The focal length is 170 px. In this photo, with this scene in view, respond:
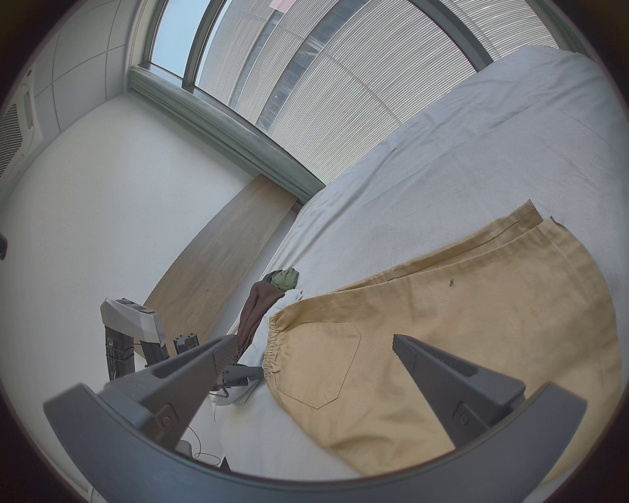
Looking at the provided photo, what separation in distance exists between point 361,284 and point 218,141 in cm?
156.6

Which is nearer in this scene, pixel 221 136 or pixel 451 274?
pixel 451 274

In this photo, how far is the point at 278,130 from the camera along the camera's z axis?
1106mm

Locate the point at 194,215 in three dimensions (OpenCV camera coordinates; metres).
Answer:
(-0.791, -0.240, 0.968)

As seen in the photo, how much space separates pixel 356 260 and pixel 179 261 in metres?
0.98

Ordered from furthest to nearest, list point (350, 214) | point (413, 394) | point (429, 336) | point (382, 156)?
point (382, 156), point (350, 214), point (429, 336), point (413, 394)

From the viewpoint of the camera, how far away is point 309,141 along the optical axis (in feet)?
3.62

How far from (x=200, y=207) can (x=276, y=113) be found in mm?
857

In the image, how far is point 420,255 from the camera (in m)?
0.20

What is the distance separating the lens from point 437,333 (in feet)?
0.45

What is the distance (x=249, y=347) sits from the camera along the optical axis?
1.401 ft

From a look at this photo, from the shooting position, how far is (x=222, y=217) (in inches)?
40.85

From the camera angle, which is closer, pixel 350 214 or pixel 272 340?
pixel 272 340

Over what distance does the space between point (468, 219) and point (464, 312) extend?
0.13 meters

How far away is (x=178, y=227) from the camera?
884mm

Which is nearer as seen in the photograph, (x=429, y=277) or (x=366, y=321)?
(x=429, y=277)

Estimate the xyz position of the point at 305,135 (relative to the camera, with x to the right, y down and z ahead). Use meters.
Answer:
(-0.063, -0.839, 1.072)

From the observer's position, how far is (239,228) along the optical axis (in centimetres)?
107.7

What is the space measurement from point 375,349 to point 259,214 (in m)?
1.18

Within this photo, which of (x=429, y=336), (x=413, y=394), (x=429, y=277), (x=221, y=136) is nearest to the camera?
(x=413, y=394)

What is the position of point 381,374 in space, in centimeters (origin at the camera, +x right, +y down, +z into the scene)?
(7.4, 13.4, 15.2)

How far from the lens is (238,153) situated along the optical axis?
119.3cm

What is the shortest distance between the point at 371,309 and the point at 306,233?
612mm
